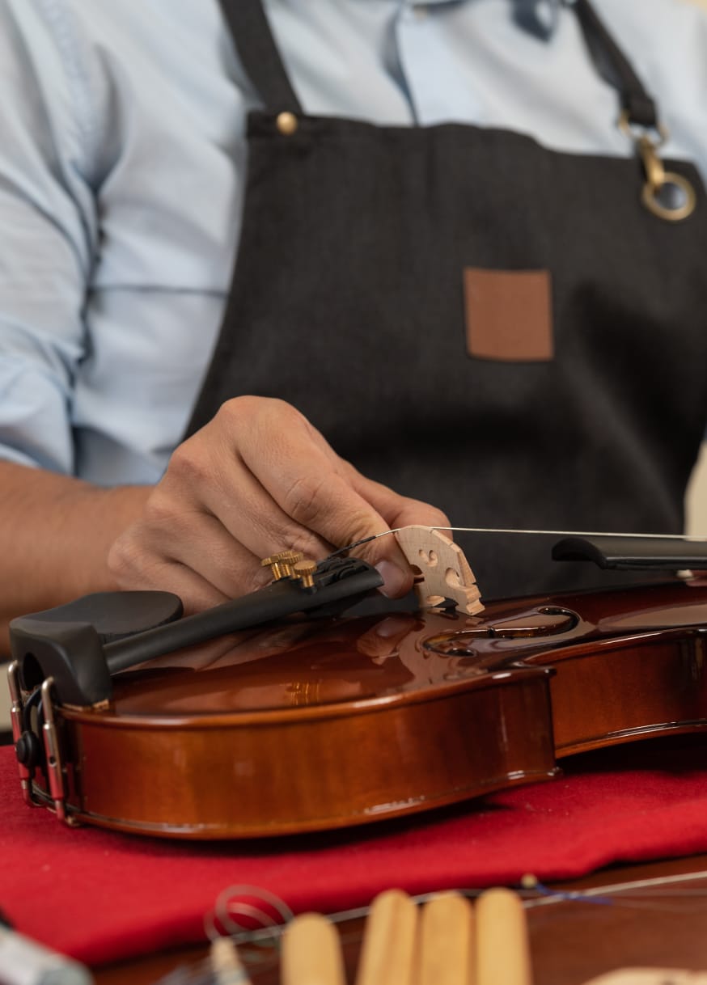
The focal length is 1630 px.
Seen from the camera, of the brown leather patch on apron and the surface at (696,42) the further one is the surface at (696,42).
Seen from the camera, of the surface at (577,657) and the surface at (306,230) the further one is the surface at (306,230).
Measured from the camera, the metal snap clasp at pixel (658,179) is seventy-two centimetres away.
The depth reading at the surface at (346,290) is sixty-four centimetres.
